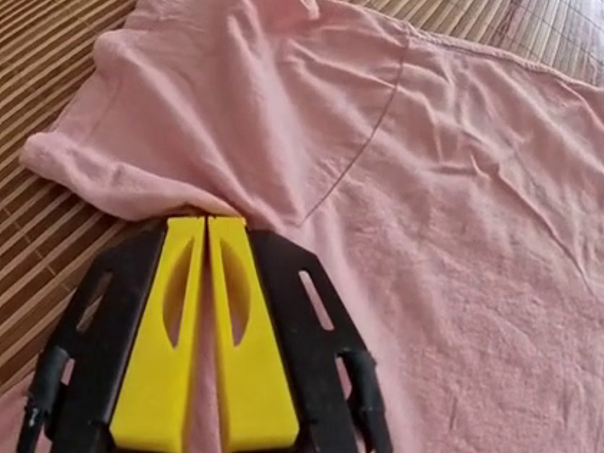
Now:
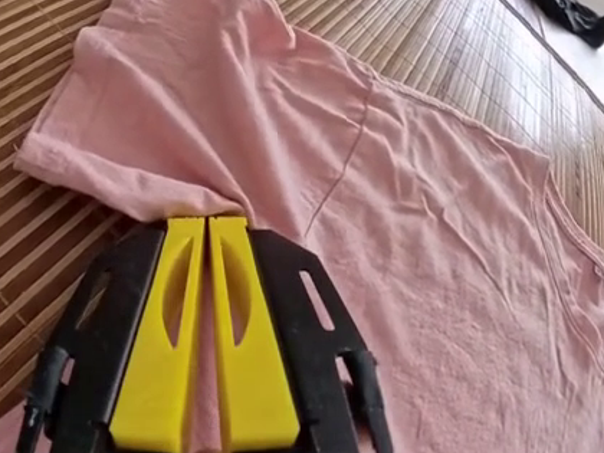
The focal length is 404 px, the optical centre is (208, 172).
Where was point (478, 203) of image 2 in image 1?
[544, 157]
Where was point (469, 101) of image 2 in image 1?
[536, 41]
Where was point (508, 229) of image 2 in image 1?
[584, 185]
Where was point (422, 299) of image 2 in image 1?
[468, 270]
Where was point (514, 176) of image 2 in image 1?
[591, 123]
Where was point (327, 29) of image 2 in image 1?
out of view
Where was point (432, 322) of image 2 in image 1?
[476, 292]
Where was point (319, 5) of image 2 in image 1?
out of view
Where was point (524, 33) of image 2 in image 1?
out of view
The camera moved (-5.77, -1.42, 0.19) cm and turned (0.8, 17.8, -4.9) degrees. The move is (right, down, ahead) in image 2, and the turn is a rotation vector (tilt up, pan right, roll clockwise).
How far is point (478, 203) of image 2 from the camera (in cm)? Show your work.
Match in image 1: (544, 157)
Lens distortion: too large to triangulate
Depth by eye ≈ 26.1 cm
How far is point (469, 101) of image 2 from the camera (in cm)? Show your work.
Match in image 1: (536, 41)
Lens distortion: too large to triangulate
Depth by eye ≈ 33.3 cm
